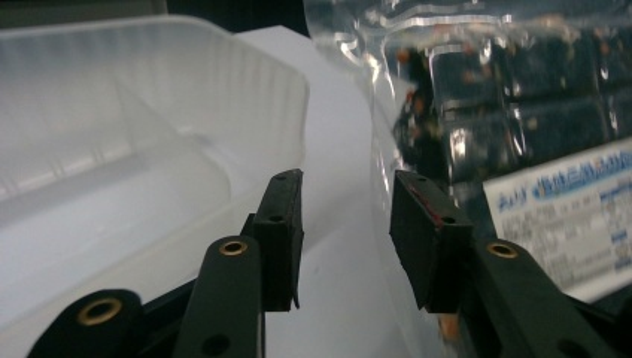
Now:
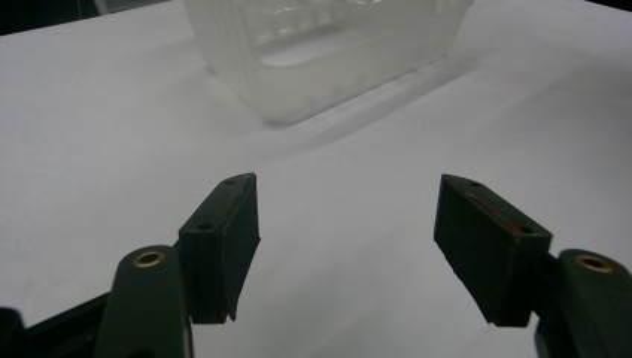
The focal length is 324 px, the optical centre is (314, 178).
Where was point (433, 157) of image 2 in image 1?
out of view
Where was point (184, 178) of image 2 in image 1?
out of view
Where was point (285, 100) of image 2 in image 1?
out of view
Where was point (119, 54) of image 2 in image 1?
out of view
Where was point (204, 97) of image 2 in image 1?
out of view
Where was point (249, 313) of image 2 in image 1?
out of view
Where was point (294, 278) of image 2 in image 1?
out of view
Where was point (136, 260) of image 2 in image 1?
on the gripper
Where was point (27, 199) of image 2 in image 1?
out of view
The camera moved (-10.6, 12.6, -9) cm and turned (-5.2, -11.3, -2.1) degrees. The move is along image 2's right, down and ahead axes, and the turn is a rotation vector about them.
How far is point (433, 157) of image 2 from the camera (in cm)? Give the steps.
Match in image 1: out of view, so can't triangulate
Estimated depth ≈ 22.3 cm
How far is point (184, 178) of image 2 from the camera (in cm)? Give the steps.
Match in image 1: out of view, so can't triangulate
Estimated depth ≈ 20.2 cm
